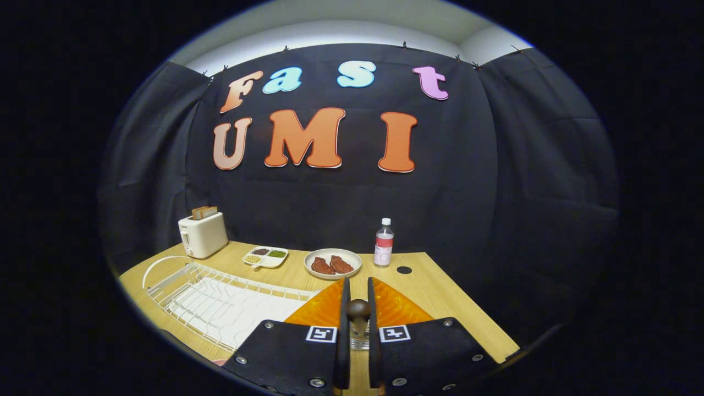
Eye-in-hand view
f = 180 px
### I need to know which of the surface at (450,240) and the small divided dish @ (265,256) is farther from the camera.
The surface at (450,240)

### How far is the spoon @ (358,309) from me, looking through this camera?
8.9 centimeters

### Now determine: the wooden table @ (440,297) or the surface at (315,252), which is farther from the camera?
The surface at (315,252)

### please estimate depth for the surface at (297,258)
57.9 centimeters

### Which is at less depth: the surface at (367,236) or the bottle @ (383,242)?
The bottle @ (383,242)

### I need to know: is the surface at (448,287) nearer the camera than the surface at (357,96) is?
Yes

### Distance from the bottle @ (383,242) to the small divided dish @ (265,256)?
39.9 centimeters

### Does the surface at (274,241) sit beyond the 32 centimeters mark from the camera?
Yes

